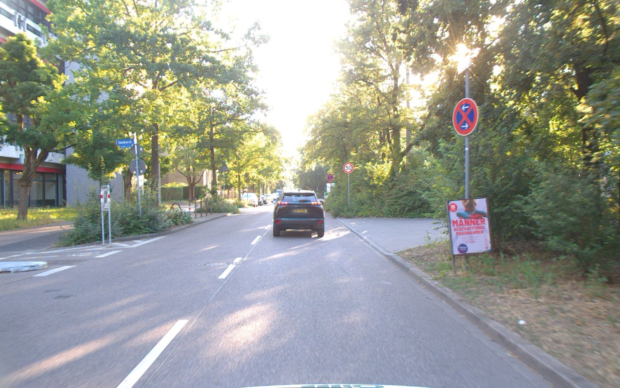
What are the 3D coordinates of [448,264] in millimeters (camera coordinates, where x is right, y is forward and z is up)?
(2444, 9589, -1281)

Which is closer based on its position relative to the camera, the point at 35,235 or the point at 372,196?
the point at 35,235

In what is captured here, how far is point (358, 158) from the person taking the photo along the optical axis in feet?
124

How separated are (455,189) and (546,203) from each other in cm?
263

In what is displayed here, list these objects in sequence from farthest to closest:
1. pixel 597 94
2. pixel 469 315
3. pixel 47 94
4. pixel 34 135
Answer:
pixel 47 94, pixel 34 135, pixel 469 315, pixel 597 94

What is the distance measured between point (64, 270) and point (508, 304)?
8925 mm

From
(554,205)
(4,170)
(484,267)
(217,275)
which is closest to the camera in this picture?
(554,205)

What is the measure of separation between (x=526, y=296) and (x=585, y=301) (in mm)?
685

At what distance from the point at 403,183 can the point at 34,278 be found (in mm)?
20879

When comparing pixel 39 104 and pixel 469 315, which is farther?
pixel 39 104

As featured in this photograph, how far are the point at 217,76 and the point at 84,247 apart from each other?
32.1 ft

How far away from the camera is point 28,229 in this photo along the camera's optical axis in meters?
21.8

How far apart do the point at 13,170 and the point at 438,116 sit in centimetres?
3562

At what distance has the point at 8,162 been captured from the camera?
123ft

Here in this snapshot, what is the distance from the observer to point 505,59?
10.4 meters

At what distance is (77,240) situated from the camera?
53.0 ft

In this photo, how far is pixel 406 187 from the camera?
28115 mm

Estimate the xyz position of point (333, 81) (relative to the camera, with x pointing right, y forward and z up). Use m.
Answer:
(1.17, 33.20, 6.63)

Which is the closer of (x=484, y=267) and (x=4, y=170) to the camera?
(x=484, y=267)

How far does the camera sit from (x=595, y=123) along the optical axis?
5.49 m

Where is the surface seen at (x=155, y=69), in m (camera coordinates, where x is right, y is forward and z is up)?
(-5.83, 19.10, 4.23)

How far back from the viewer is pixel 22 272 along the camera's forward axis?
10361 millimetres

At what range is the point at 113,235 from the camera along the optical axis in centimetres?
1743
